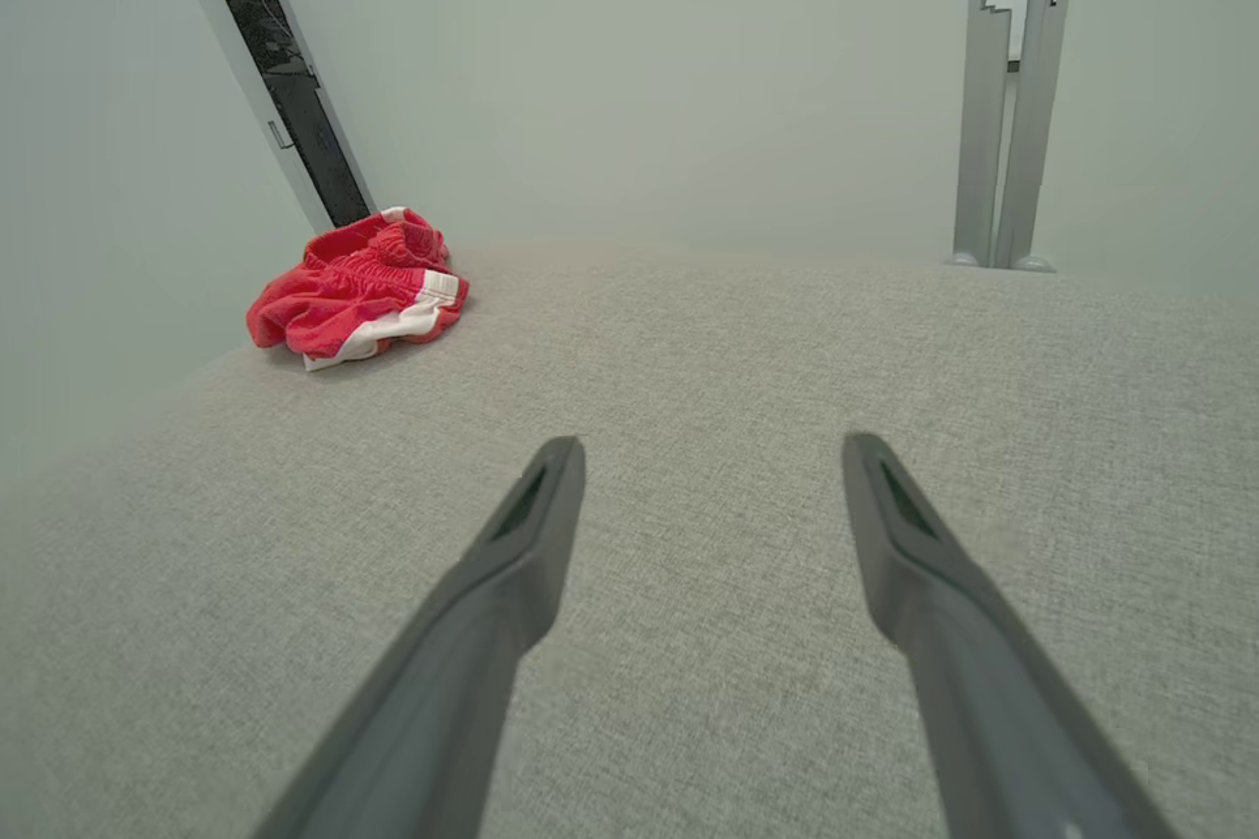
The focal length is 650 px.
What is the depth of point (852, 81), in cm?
63.8
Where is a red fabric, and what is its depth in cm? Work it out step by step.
Location: (355, 282)
Edge pixels: (256, 343), (430, 225)
Size in the image = √((430 - 256)² + (343 - 225)²) = 210 px
Actual size ≈ 13.5 cm
Depth = focal length × actual size / size in the image = 650 × 13.5 / 210 = 41.8 cm
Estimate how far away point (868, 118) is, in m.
0.650
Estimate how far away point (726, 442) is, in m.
0.269
